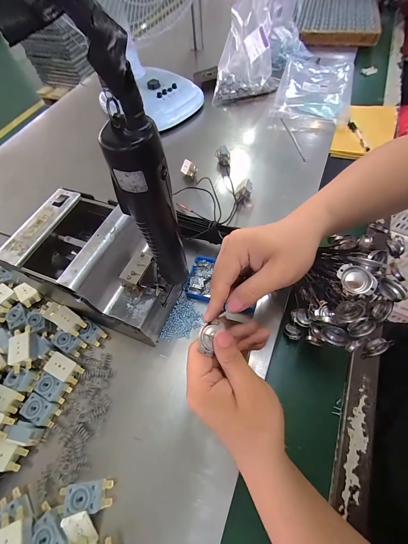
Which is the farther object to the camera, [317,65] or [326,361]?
[317,65]

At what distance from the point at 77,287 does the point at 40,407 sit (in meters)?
0.19

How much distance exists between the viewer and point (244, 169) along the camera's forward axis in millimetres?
765

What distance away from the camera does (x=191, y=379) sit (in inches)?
8.49

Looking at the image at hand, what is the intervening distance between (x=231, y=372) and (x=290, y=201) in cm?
74.4

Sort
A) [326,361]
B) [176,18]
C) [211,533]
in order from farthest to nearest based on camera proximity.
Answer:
[176,18] → [326,361] → [211,533]

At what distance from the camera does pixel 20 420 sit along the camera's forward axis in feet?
0.99

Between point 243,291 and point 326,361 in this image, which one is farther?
point 326,361

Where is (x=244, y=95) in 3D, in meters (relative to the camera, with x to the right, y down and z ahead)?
(0.114, -0.499, 0.688)

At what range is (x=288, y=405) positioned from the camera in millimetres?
325

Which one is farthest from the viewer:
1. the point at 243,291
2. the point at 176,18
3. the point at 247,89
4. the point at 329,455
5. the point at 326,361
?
the point at 176,18

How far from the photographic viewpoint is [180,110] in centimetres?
63.1

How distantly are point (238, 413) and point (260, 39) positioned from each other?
856mm

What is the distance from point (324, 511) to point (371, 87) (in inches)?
41.95

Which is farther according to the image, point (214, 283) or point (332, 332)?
point (332, 332)

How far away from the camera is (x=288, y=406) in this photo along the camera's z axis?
1.065ft

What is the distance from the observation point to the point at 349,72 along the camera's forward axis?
67.9 cm

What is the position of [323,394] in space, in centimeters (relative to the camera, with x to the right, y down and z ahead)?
(16.1, 16.5, 32.8)

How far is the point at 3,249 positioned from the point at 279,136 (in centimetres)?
65.8

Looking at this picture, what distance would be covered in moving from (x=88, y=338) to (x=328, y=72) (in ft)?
3.05

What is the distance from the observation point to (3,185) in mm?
600

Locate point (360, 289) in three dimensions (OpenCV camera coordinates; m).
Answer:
(0.154, 0.018, 0.240)

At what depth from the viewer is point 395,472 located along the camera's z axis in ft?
0.87
